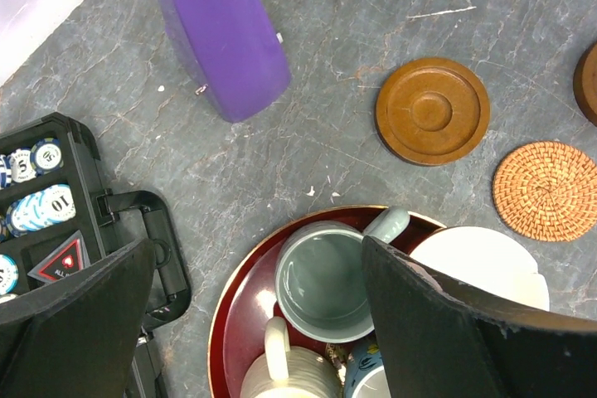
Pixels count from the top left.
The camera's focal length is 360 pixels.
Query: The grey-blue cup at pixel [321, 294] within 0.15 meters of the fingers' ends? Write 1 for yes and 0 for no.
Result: 0
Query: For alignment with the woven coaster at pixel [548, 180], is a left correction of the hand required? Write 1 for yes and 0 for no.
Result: 0
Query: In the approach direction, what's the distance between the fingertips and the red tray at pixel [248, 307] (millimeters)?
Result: 70 millimeters.
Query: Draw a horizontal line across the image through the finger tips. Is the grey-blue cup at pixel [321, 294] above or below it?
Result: Below.
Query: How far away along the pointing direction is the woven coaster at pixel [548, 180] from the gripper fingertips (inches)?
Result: 6.0 inches.
